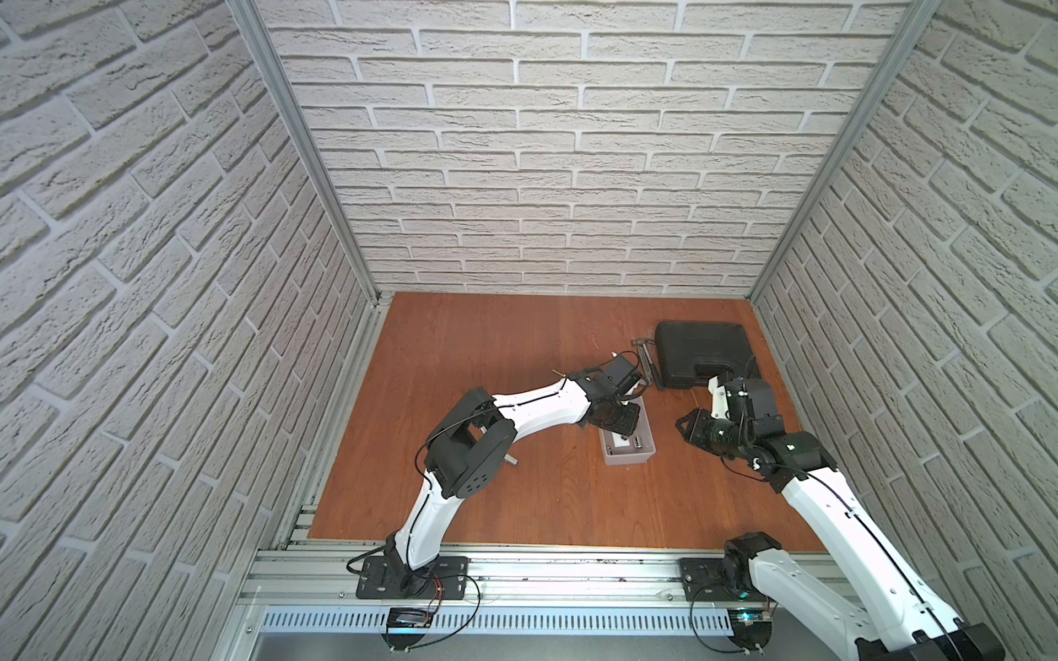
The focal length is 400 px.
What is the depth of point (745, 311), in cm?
121.4
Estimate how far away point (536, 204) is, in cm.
103.3
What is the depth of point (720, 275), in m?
1.209
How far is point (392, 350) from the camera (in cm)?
109.6
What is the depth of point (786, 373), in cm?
111.3
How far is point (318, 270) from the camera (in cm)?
97.8
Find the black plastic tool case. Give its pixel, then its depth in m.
(682, 347), 1.052 m
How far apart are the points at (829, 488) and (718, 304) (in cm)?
80.4
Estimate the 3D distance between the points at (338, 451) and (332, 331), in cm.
31.2
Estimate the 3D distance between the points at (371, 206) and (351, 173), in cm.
9.0
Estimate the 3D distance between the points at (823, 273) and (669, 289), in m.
0.404
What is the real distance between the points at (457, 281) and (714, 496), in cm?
89.7
